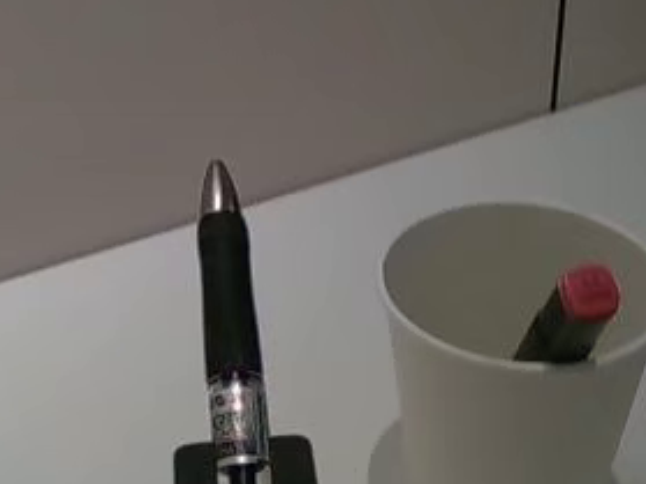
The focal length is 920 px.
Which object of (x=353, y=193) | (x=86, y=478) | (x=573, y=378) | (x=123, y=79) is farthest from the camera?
(x=353, y=193)

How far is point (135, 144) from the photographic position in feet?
1.623

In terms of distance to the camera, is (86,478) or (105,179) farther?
(105,179)

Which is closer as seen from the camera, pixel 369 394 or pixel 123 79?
pixel 369 394

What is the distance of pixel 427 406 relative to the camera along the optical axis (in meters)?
0.298

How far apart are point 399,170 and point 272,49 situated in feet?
0.395

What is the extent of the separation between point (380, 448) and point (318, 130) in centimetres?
22.1

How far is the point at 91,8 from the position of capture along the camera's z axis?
44.0 cm

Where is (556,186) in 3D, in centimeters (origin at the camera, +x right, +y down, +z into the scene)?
(13.5, -3.4, 55.2)

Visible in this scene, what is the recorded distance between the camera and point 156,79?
0.480 meters

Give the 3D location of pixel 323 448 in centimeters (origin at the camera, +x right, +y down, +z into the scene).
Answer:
(-0.1, 8.5, 38.9)

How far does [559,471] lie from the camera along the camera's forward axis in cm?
30.1

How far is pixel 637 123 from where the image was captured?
61.0 centimetres

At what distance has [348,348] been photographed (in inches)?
17.24

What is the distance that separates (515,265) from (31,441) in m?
0.216

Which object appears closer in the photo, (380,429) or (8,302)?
(380,429)

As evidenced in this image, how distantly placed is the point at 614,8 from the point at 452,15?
0.128 metres

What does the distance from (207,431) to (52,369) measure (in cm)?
8.8

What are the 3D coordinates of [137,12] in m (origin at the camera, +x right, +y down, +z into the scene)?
(-0.095, -0.118, 0.454)

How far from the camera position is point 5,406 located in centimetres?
40.8

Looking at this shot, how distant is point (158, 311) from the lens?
1.515ft

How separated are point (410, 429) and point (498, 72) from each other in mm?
330

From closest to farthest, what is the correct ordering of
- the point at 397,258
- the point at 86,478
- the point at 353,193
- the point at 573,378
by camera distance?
the point at 573,378, the point at 397,258, the point at 86,478, the point at 353,193
